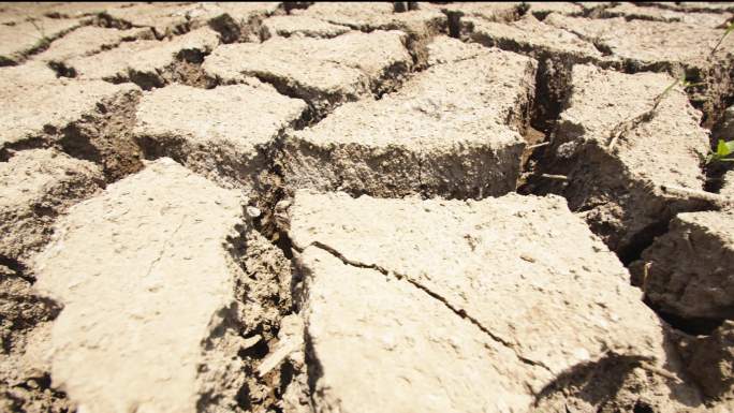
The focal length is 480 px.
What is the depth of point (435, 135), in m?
0.337
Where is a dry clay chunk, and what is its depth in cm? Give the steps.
Location: (475, 281)
Opposite edges: (311, 281), (656, 316)
Size in pixels = sqrt((656 - 311)^2 + (316 - 281)^2) = 347 px
Physical size ≈ 19.0 cm
Depth = focal length * physical size / size in pixels = 480 * 19.0 / 347 = 26.3 cm
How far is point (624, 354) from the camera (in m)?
0.245
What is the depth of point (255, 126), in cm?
34.9
